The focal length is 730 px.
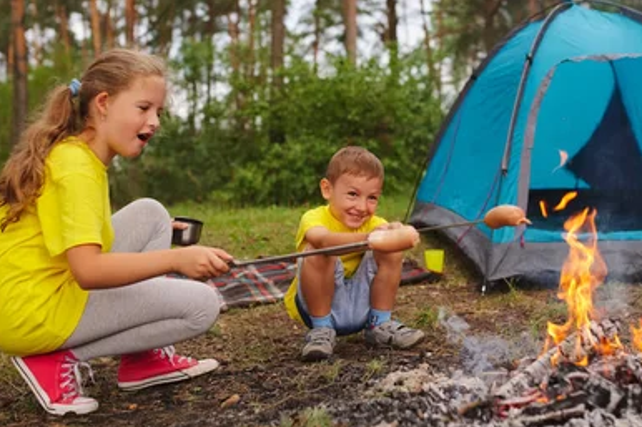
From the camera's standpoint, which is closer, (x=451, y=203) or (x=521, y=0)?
(x=451, y=203)

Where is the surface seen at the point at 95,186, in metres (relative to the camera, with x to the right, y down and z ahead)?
(-0.77, -0.09, 2.51)

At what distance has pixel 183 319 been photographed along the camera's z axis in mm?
2857

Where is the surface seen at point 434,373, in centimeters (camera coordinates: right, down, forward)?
(46, 65, 294)

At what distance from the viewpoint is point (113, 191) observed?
467 inches

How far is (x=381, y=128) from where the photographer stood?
422 inches

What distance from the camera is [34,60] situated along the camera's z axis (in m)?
29.2

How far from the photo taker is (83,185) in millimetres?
2479

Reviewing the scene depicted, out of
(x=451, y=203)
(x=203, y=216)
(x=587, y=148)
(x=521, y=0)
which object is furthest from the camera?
(x=521, y=0)

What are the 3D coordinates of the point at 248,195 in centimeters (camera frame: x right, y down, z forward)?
(-106, -27, 1073)

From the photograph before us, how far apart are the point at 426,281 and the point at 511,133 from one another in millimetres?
1187

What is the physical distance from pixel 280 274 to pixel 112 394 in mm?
2357

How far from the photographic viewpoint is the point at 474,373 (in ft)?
9.25

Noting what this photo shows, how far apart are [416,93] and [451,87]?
17.5 m

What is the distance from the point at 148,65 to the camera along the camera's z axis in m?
2.68

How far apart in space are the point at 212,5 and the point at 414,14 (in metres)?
8.43

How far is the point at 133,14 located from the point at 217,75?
12.4 feet

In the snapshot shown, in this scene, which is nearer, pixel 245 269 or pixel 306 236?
pixel 306 236

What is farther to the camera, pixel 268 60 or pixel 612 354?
pixel 268 60

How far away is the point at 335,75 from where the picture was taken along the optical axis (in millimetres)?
10616

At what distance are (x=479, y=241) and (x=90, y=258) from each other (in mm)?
3060

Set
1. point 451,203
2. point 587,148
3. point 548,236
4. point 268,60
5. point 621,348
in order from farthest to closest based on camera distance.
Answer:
point 268,60
point 587,148
point 451,203
point 548,236
point 621,348

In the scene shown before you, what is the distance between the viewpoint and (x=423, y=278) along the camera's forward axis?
196 inches
